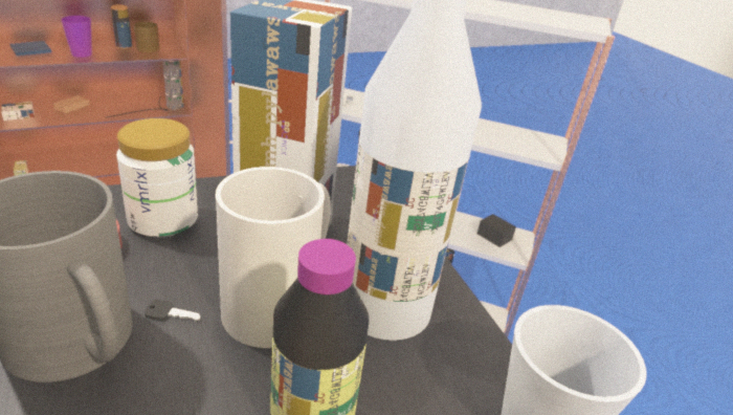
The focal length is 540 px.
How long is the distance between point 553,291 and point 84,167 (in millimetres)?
1731

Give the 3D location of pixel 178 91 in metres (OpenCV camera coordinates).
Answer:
(-0.668, -0.411, 1.894)

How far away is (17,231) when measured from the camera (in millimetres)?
371

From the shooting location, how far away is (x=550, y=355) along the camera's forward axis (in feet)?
1.217

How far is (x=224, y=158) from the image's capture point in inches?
66.22

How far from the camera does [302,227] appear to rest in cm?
35.6

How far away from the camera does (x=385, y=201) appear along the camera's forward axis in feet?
1.186

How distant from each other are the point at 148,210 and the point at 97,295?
0.178m

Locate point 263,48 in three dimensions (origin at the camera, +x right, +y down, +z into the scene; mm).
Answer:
(-76, -117, 395)

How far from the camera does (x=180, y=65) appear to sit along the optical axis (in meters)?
1.856

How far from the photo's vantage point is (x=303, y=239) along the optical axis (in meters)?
0.362

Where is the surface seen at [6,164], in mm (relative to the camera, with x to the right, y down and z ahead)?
(-1276, -154, 1860)

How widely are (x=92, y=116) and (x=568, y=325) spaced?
1825mm

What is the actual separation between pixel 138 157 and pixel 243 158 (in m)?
0.090

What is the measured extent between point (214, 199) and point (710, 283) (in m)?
2.135

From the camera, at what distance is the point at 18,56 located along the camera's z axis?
1.642m

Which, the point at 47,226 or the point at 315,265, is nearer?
the point at 315,265

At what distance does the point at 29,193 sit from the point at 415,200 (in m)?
0.266

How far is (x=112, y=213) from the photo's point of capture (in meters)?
0.346
